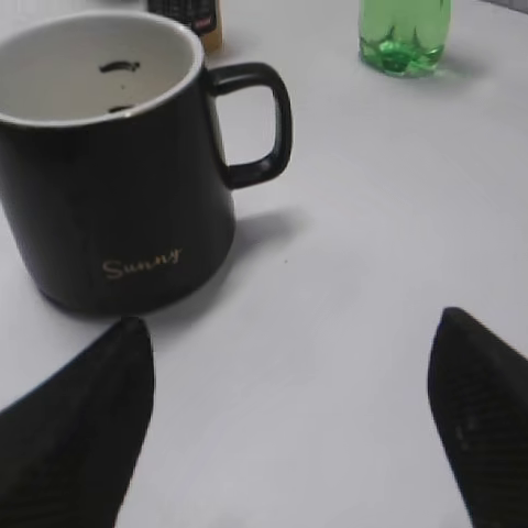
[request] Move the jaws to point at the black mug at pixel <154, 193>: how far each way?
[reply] In the plane at right angles to the fingers, the tool must move to align with the black mug at pixel <154, 193> by 0.049 meters left and 0.009 meters up.
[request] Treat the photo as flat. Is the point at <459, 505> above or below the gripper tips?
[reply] The point at <459, 505> appears below the gripper tips in the photo.
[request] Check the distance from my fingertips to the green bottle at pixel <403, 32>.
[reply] The green bottle at pixel <403, 32> lies roughly 0.290 meters from the fingertips.
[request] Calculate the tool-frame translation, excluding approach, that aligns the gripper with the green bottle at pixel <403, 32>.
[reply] The sideways and vertical offset from the gripper's axis to the green bottle at pixel <403, 32> is 0.076 meters right and 0.053 meters up.
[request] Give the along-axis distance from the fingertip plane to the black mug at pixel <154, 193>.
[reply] Along the gripper's pointing direction, the black mug at pixel <154, 193> lies ahead of the fingertips by 0.087 meters.
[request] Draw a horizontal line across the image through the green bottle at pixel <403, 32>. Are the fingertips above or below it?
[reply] In the image, the fingertips are below the green bottle at pixel <403, 32>.
